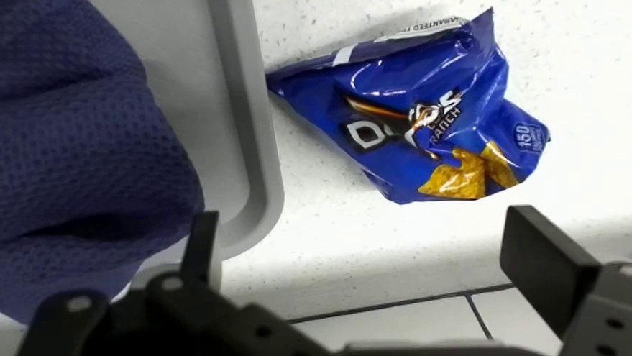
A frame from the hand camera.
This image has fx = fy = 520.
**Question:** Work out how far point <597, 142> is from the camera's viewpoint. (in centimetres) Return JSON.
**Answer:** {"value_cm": 40.1}

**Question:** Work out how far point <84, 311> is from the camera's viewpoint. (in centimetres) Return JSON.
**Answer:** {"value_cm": 10.0}

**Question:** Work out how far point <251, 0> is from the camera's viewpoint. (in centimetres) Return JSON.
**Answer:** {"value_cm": 24.0}

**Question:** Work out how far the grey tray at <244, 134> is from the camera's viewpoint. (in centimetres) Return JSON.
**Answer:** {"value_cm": 30.4}

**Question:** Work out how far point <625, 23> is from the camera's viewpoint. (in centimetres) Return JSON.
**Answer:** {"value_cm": 32.8}

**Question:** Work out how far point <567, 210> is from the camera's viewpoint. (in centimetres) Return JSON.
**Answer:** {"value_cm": 45.3}

